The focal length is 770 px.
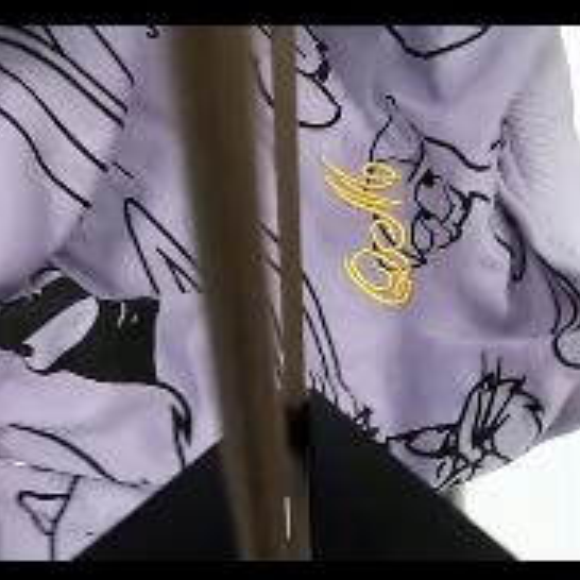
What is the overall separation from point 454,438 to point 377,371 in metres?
0.043

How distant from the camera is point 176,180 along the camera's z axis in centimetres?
28.9

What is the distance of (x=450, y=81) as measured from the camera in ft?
0.875

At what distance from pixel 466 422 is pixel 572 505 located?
9.1 cm

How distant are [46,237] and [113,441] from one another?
0.080 metres

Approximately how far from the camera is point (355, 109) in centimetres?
29.3

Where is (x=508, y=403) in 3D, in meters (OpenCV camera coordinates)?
(0.077, 0.040, 0.272)

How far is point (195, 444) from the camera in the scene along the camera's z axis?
28.7 centimetres

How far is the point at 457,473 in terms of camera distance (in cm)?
28.1

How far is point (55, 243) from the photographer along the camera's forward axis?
24.4cm

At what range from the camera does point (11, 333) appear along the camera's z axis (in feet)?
0.799

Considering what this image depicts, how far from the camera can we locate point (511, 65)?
0.259m

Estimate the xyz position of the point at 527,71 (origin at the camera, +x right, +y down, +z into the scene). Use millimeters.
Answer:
(80, -73, 260)

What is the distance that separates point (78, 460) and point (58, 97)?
0.127m

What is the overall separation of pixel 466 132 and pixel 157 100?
112 millimetres

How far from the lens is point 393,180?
29.6cm

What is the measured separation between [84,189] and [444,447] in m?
0.158

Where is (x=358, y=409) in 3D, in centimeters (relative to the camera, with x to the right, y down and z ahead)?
(2.7, 4.8, 30.5)
